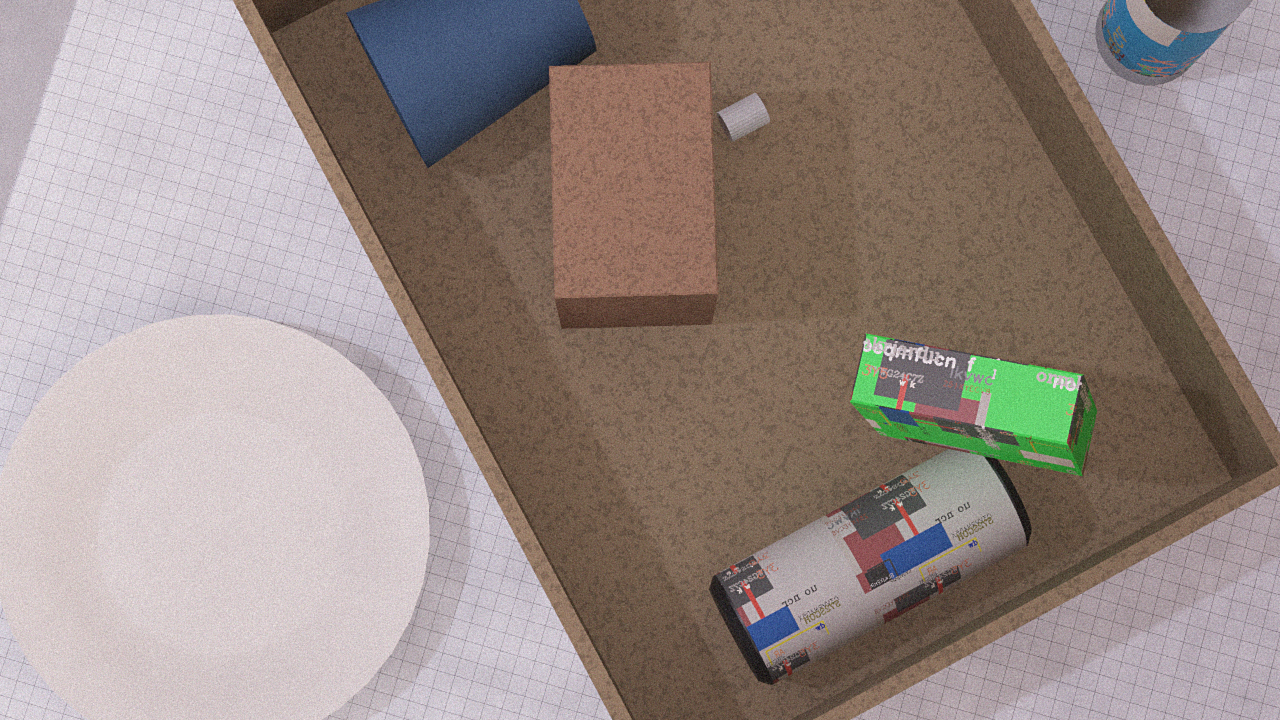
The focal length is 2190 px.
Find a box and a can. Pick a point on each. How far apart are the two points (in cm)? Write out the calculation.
Box: at (633, 195), depth ≈ 90.8 cm
Can: at (870, 561), depth ≈ 92.4 cm
Difference across the image ≈ 18.3 cm
Depth difference = 92.4 - 90.8 = 1.6 cm
Straight-line distance = √(difference across the image² + depth difference²) = √(18.3² + 1.6²) = 18.4 cm
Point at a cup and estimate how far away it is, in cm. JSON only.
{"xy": [466, 60], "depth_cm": 93.5}
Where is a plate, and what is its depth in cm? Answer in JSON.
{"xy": [211, 526], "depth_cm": 97.7}
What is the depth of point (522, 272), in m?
0.99
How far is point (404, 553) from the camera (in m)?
0.96
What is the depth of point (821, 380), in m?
0.99
